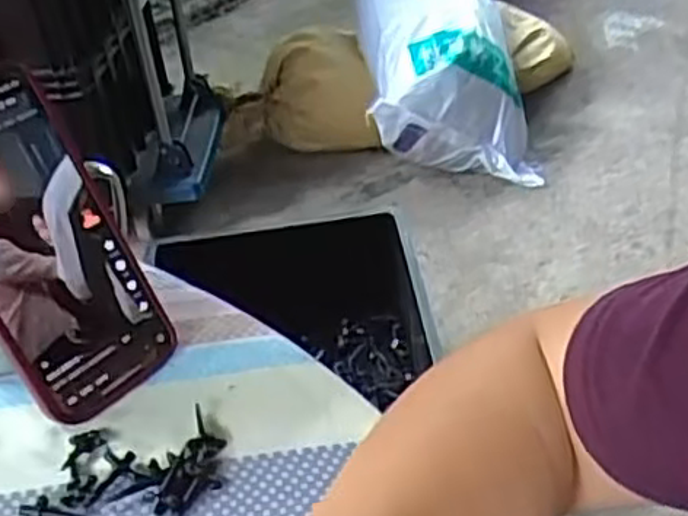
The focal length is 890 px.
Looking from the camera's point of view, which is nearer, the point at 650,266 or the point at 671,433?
the point at 671,433

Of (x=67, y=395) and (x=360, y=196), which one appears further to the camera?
(x=360, y=196)

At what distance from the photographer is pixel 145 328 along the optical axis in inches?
17.98

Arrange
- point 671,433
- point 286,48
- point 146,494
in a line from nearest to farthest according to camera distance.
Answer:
1. point 671,433
2. point 146,494
3. point 286,48

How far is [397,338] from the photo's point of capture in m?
1.504

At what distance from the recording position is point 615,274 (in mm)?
1914

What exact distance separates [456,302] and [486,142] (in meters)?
0.541

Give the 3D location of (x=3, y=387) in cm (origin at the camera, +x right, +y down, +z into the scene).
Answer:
(-17.2, 6.5, 45.9)

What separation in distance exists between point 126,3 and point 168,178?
40.8cm

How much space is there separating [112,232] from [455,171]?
71.23 inches

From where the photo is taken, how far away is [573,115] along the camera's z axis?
244.3 centimetres

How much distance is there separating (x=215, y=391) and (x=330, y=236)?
102.0 cm

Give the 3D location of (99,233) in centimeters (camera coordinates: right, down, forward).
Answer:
(-12.0, -1.2, 44.7)

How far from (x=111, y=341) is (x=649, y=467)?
0.262 m

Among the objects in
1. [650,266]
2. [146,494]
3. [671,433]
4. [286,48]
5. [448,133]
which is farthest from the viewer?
[286,48]

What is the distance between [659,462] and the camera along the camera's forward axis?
303mm

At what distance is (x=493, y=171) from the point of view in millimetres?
2203

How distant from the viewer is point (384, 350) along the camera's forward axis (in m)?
1.501

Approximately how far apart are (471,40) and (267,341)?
186.8cm

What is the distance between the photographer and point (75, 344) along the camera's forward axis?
432 mm

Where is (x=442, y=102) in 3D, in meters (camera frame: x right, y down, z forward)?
(0.229, -0.359, 2.079)

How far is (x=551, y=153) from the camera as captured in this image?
2.273 metres

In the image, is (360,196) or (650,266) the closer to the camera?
(650,266)
